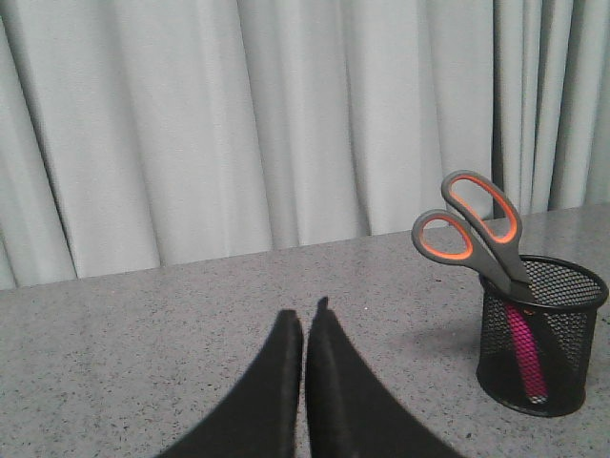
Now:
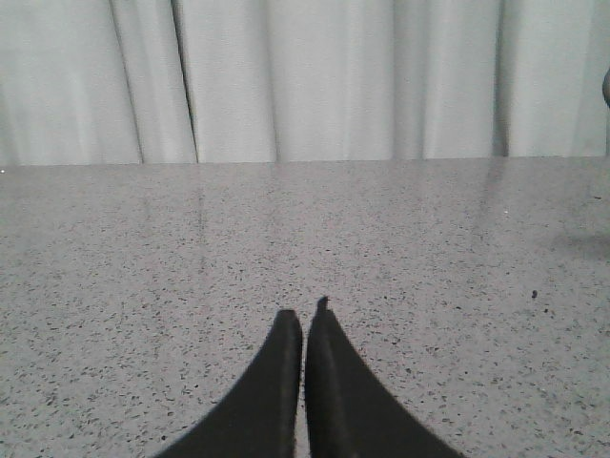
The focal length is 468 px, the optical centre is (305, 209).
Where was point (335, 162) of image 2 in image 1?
[217, 261]
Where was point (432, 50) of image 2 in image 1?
[293, 154]
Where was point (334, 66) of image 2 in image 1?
[206, 175]
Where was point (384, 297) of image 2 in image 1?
hidden
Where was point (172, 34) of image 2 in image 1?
[38, 163]
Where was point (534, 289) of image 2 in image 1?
hidden
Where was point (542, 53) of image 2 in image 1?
[385, 150]
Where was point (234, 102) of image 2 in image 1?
[111, 218]
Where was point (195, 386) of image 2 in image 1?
out of view
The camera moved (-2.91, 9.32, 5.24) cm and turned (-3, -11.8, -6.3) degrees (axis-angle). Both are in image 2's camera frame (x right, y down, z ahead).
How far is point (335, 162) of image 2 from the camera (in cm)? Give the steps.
In image 1: (217, 261)
Lens distortion: small
Without the rotation = (217, 261) rotated by (3, 11.8, 6.3) degrees = (311, 231)
Parallax in y = 231 - 162 = 69 px
Pixels from centre = 231 - 209 = 22 px
Depth = (focal length * move down - pixels from centre * move ahead) / parallax = (468 * 9.32 - 22 * 5.24) / 69 = (4361.76 - 115.28) / 69 = 4246.48 / 69 = 61.5 cm
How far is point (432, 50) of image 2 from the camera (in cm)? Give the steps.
In image 1: (293, 154)
Lens distortion: small
Without the rotation = (293, 154) rotated by (3, 11.8, 6.3) degrees = (398, 132)
Parallax in y = 132 - 50 = 82 px
Pixels from centre = 132 - 209 = -77 px
Depth = (focal length * move down - pixels from centre * move ahead) / parallax = (468 * 9.32 - (-77) * 5.24) / 82 = (4361.76 - (-403.48)) / 82 = 4765.24 / 82 = 58.1 cm
